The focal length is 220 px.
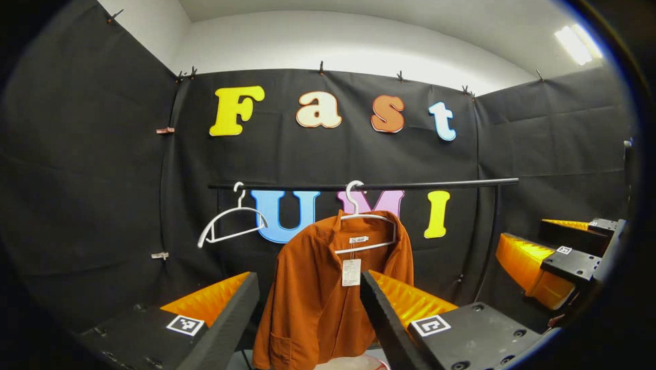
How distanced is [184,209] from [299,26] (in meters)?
1.640

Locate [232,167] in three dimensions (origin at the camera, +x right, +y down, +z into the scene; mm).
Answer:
(-480, -97, 1017)

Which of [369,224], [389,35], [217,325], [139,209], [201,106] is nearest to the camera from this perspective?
[217,325]

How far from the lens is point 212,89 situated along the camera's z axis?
1016 mm

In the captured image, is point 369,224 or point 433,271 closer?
point 369,224

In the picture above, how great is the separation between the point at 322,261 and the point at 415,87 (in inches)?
49.61

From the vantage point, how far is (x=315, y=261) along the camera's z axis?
1.575ft

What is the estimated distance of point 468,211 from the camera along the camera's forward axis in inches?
44.77

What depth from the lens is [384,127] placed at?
1.129 m

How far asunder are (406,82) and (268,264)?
1.450 m

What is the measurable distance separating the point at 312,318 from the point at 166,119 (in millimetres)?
1275

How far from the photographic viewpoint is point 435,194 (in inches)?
43.86

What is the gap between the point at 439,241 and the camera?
111.5cm

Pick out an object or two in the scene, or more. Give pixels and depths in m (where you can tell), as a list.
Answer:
- orange corduroy jacket [317,307]: 0.501 m
- white hanger [354,209]
- black rail [418,185]

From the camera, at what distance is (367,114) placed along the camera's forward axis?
3.704 feet

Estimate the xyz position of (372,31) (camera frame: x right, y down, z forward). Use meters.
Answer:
(0.411, -1.431, 1.341)

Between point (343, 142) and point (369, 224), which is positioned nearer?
point (369, 224)

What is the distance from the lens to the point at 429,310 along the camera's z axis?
0.286ft
